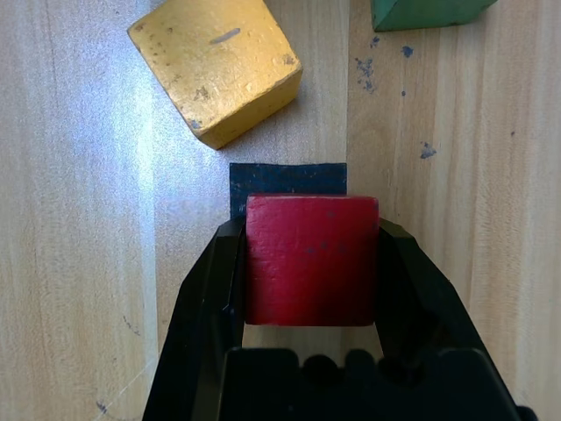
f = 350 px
Query: will need to grip the bright red matte cube at <310, 260>, how wide is it
Result: About 1.6 inches.
Query: Camera-to-bright red matte cube at <310, 260> range?
Result: The depth is 4.3 inches.
